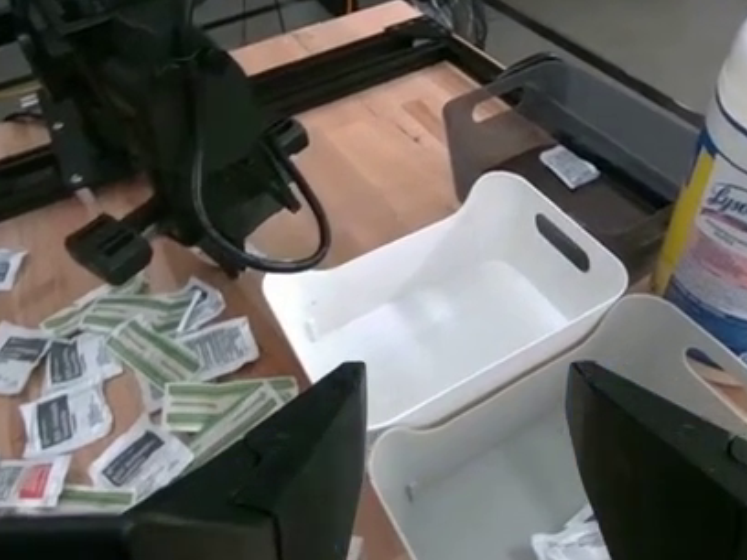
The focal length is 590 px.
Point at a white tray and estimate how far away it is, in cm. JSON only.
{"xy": [464, 302], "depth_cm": 44.2}
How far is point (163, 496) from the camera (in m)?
0.06
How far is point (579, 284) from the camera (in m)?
0.40
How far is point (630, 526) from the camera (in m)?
0.08
